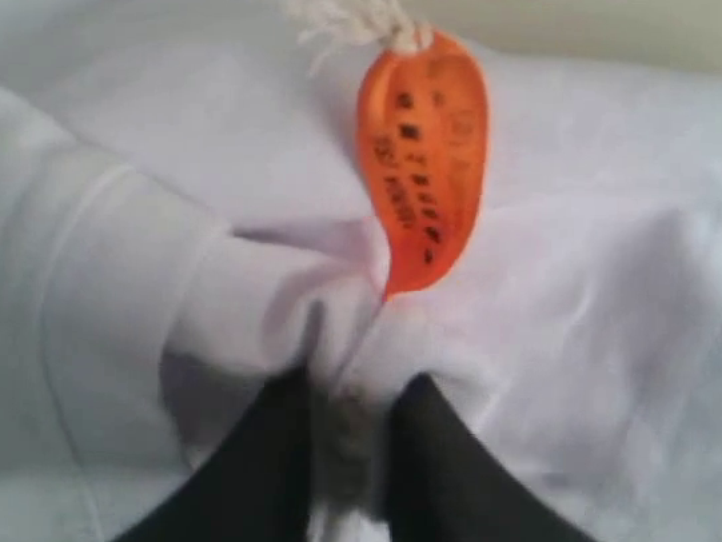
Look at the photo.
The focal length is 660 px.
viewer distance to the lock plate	Lock plate not found
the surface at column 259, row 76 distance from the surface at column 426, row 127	3 cm
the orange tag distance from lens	13 cm
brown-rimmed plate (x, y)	Not found
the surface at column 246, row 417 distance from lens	10 cm
